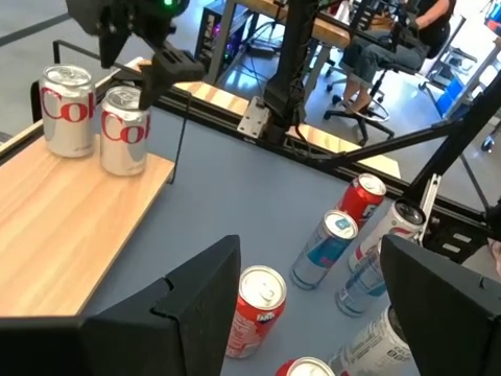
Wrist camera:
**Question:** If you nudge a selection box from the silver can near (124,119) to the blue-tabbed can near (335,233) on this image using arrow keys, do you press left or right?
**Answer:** right

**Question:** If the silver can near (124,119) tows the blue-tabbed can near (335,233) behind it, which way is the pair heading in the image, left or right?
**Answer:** left

